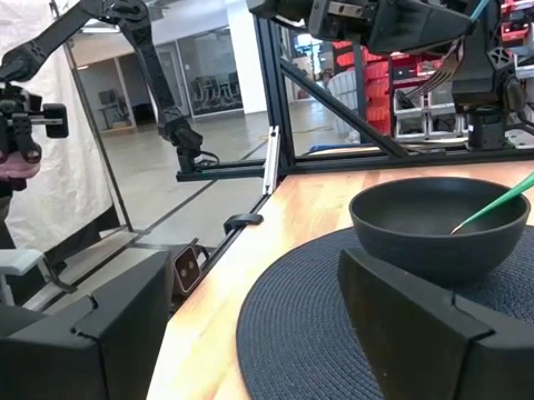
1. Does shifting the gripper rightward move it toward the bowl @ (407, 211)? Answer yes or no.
Yes
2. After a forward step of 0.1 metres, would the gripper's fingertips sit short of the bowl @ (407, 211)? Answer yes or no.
Yes
